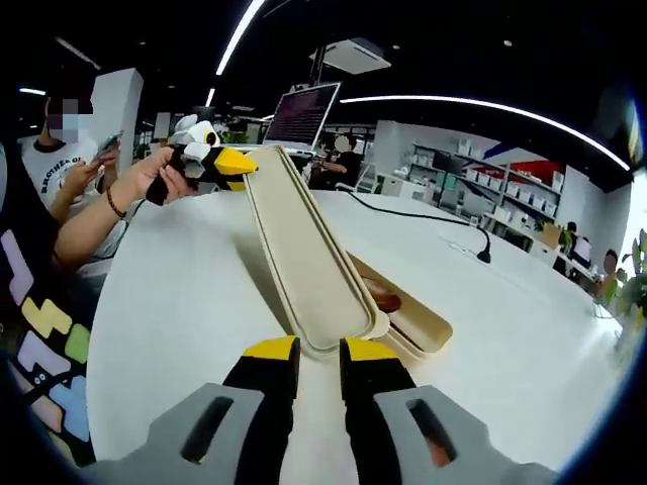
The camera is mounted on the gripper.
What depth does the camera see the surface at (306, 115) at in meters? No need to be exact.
The depth is 0.6 m.
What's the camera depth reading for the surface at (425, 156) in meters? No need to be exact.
The depth is 4.5 m.
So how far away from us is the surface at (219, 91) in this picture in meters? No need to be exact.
Looks like 4.1 m.
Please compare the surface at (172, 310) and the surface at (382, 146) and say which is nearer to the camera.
The surface at (172, 310).
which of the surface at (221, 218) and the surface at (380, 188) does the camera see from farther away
The surface at (380, 188) is deeper.
